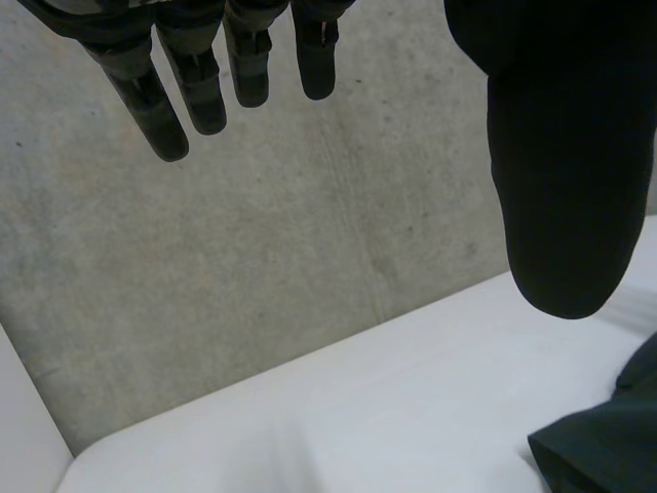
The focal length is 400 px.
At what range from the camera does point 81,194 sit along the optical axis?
0.598m

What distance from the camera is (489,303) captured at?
0.706 m

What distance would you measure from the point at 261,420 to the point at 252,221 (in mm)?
308

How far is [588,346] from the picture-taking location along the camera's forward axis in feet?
1.708

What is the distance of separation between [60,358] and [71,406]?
0.270 ft

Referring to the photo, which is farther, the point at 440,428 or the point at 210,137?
the point at 210,137

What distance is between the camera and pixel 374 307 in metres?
0.750

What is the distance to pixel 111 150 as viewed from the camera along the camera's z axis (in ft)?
1.965

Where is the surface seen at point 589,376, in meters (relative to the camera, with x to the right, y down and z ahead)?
(0.306, 0.149, 0.469)

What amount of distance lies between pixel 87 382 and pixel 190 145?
41.4 centimetres

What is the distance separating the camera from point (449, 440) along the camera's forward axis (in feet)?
1.445

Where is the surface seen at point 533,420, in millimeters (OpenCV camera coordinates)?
(219, 184, 430)

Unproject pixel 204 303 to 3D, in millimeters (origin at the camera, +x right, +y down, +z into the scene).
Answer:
(-207, 89, 670)

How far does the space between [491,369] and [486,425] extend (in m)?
0.105

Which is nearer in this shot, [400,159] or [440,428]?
[440,428]

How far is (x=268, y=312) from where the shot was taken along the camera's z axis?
27.56 inches

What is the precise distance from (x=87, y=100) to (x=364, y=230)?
1.558 feet

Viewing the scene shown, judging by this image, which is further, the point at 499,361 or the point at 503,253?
the point at 503,253

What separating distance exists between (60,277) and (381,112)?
579 millimetres

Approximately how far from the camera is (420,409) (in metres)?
0.504

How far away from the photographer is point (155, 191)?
2.046 ft
